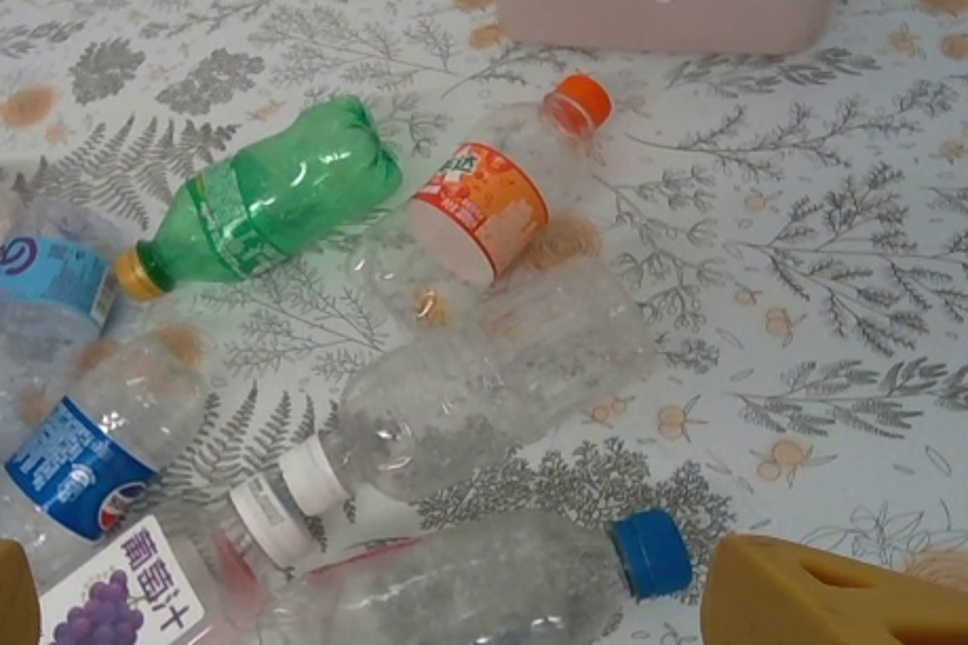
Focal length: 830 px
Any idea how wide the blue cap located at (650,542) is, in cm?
Approximately 2.2 centimeters.
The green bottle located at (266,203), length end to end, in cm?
close to 15.9 centimeters
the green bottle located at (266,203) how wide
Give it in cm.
Probably around 5.8 centimeters.
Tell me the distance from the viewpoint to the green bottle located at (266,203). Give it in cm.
41.7 centimeters, roughly.
